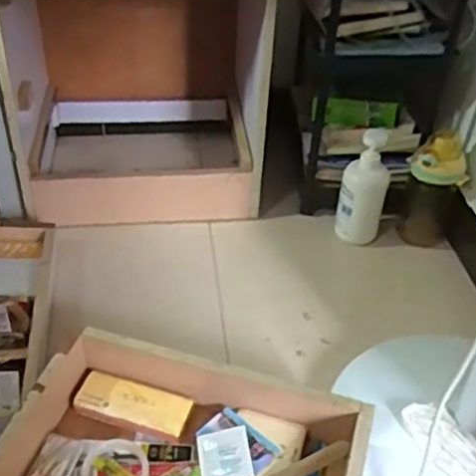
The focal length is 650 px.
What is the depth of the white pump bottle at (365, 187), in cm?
108.2
